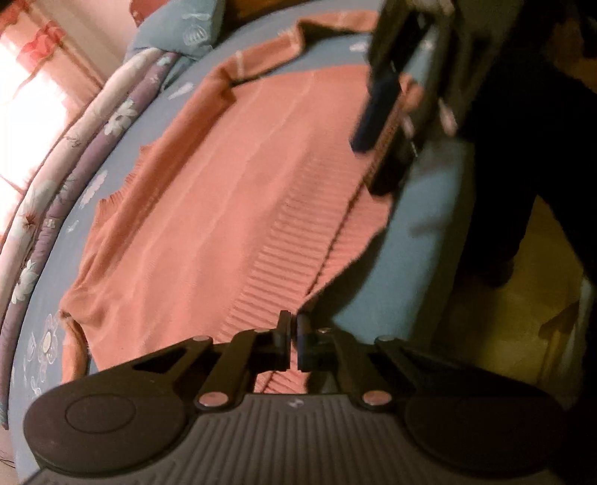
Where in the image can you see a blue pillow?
(178, 29)

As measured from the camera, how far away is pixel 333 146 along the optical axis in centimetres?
23.2

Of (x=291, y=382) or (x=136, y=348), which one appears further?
(x=136, y=348)

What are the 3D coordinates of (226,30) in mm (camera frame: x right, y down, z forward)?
(-299, -964, 904)

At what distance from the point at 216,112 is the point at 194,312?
1.059 feet

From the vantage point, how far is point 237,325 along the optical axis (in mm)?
186

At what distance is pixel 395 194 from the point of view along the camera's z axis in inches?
7.42

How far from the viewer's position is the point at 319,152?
235mm

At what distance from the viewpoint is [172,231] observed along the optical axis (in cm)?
28.6

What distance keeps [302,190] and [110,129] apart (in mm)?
963

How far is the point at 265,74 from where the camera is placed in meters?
0.40

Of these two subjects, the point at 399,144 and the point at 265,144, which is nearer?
the point at 399,144

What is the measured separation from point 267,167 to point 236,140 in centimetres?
9.1

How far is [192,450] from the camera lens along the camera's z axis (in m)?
0.04

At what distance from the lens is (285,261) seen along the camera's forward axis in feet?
0.64

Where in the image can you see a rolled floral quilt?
(56, 178)

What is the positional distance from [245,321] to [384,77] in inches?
7.02

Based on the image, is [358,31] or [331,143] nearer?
[331,143]

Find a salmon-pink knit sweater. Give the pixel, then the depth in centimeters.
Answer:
(208,209), 27.1 centimeters

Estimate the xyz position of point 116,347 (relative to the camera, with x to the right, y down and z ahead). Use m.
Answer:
(-0.188, 0.100, 0.236)
